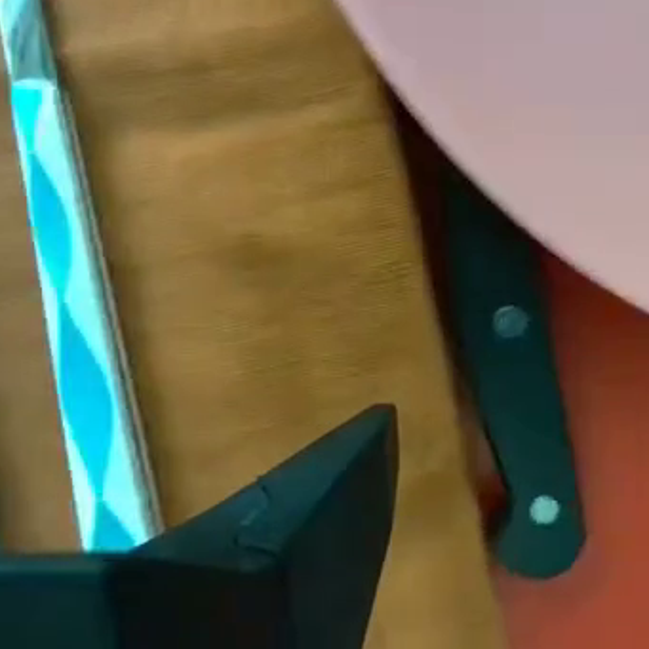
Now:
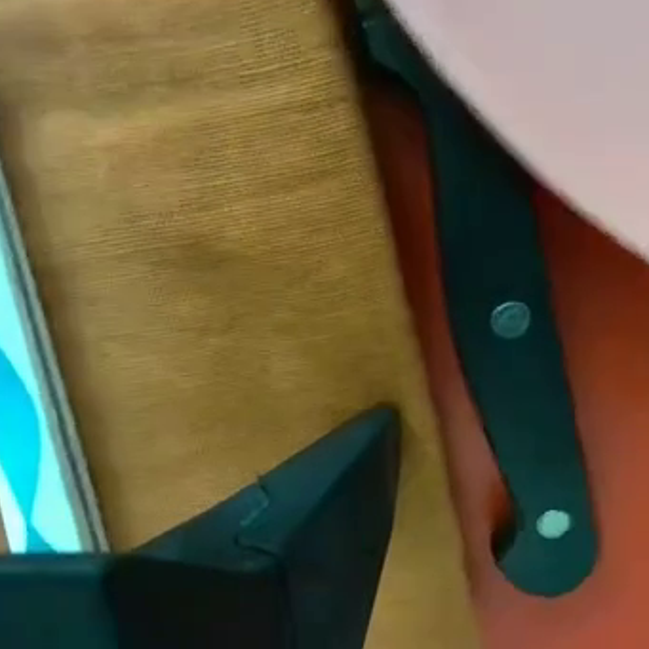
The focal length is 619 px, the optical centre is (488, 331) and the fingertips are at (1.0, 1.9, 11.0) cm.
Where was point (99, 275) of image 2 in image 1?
[170, 273]
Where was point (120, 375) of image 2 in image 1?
[182, 365]
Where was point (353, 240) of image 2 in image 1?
[384, 242]
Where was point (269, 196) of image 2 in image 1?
[316, 203]
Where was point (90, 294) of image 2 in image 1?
[161, 290]
